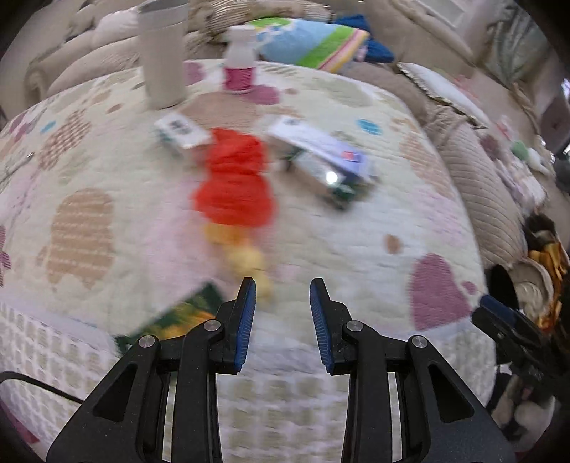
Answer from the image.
[request] distance the crumpled red wrapper at column 234, row 182 and the spot at column 245, row 256
Give it in mm. Leave out the unit.
[reply] 54
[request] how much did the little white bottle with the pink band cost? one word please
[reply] unknown
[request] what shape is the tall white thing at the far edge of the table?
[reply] a cylinder
[request] What distance is the spot at column 183, row 134 from the camera at? Give it in mm. Leave out the unit.
[reply] 181
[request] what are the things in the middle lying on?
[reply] a table with a patterned cloth
[request] Determine whether the spot at pixel column 177, row 353 is positioned at a distance of less than 170 millimetres from the camera. Answer yes or no.
[reply] yes
